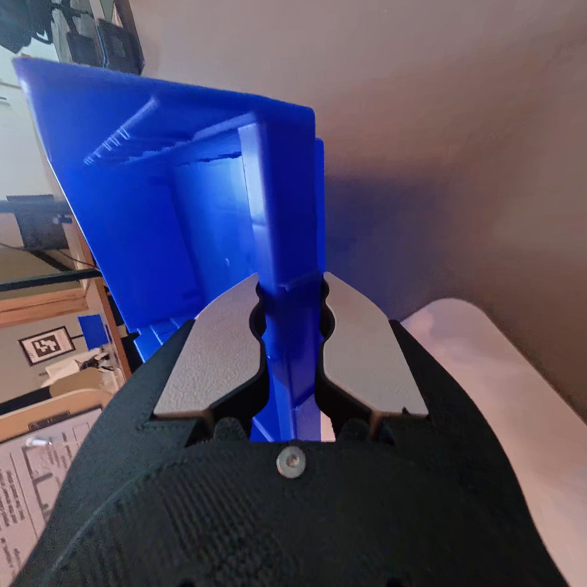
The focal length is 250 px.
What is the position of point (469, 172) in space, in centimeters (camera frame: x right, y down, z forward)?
(9.4, -6.4, 13.2)

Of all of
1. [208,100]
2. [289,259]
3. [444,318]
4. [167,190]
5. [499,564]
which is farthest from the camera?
[167,190]

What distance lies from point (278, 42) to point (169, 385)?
0.858ft

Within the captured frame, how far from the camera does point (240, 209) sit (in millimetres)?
183

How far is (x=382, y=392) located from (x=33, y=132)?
5717 mm

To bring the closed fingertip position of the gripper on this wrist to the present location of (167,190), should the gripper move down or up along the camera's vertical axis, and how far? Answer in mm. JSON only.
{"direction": "up", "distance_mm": 112}

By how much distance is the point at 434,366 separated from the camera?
0.248ft

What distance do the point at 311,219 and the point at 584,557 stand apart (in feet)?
0.752

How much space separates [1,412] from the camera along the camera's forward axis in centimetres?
109.3

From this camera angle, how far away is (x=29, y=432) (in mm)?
302

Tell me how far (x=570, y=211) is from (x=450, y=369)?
10.1 centimetres

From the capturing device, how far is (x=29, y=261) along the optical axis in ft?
10.981

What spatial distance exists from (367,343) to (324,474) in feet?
0.146

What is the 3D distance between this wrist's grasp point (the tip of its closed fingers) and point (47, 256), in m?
4.268

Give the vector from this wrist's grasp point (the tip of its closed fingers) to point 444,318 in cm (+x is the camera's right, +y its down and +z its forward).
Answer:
(9.5, 2.4, 1.0)

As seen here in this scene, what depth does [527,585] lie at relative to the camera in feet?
0.120

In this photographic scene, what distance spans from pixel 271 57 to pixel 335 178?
0.121m

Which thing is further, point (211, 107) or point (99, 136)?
point (99, 136)

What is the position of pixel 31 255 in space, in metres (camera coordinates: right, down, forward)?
(-3.570, -0.514, 3.350)

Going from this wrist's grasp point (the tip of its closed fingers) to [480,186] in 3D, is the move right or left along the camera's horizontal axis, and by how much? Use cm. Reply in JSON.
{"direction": "right", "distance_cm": 9.9}

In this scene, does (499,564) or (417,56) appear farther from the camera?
(417,56)

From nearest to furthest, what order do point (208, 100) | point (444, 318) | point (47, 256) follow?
point (208, 100)
point (444, 318)
point (47, 256)

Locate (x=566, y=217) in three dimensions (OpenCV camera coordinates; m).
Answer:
(0.123, -0.034, 0.111)

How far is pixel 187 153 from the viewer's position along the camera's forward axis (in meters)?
0.163

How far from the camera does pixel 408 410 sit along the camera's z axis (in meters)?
0.064

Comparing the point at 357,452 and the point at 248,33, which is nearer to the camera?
the point at 357,452

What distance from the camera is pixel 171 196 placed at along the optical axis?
28.8 cm
